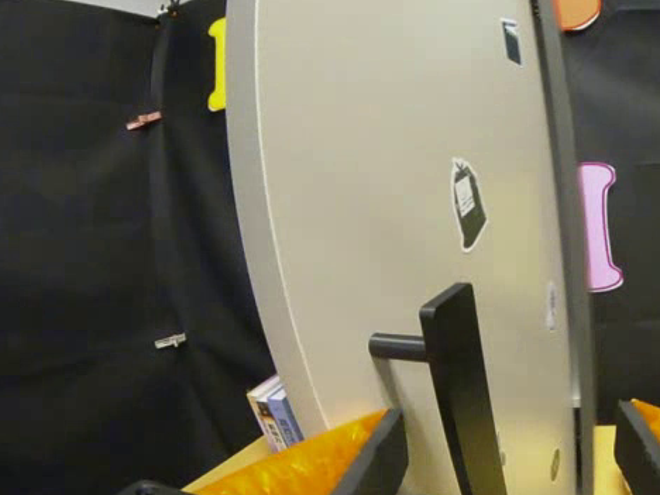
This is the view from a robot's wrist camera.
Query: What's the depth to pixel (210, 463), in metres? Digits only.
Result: 1.286
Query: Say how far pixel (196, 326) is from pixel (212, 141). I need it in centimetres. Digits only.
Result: 58.3
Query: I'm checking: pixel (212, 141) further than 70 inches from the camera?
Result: No.
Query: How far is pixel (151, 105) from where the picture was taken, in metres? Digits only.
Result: 1.283
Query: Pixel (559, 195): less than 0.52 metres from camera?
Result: Yes.
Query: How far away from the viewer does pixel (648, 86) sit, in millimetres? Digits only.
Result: 680
